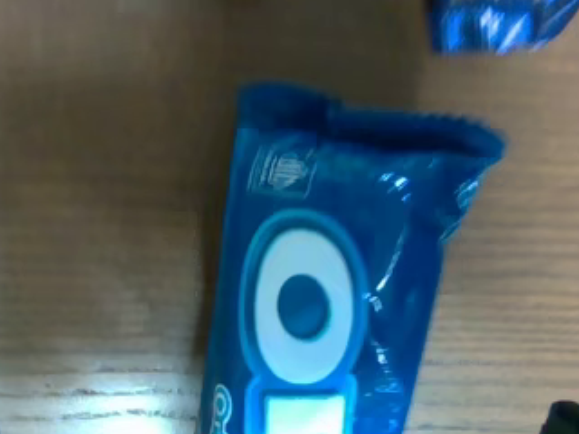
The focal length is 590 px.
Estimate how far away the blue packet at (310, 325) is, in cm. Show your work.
Physical size ≈ 4.3 cm
Edge pixels: (214, 313), (424, 340)
Size in pixels = sqrt((424 - 214)^2 + (340 - 313)^2) = 212 px
Distance = focal length * physical size / size in pixels = 590 * 4.3 / 212 = 12.0 cm
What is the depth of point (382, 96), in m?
0.146
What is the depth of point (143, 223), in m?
0.143
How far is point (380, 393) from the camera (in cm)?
11.3
